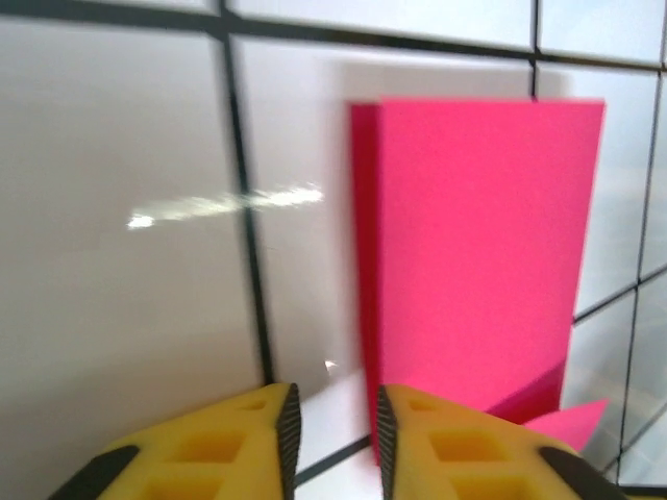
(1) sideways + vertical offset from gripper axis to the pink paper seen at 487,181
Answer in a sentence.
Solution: You'd move 4.2 centimetres to the right and 3.9 centimetres up.
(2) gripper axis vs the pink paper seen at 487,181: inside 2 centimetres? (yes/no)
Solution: no
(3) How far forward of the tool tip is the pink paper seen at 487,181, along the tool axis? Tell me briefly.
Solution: Roughly 4.3 centimetres ahead of the tips.
